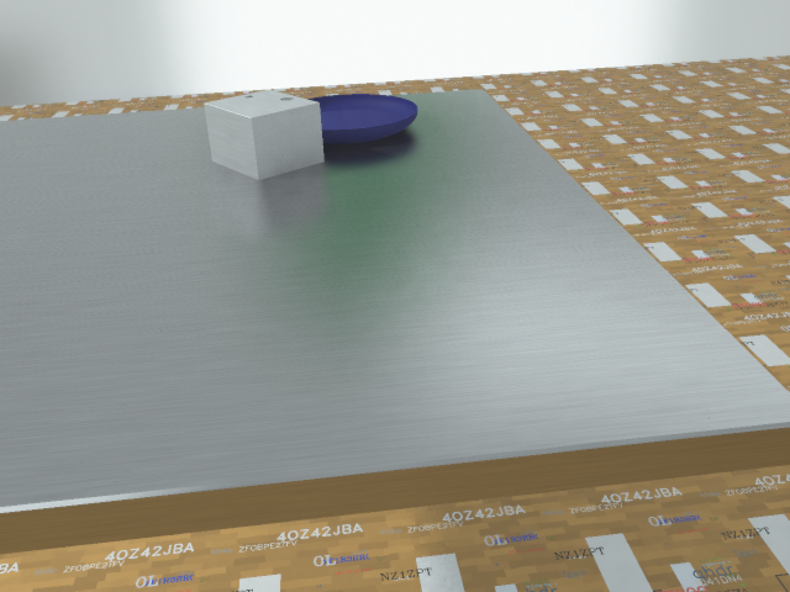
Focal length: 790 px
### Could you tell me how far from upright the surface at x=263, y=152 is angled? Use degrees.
0 deg

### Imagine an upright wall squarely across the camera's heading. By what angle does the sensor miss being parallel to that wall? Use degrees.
27 deg

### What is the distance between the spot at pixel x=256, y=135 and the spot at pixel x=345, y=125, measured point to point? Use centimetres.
20 centimetres

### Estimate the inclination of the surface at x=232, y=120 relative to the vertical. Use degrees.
1 deg

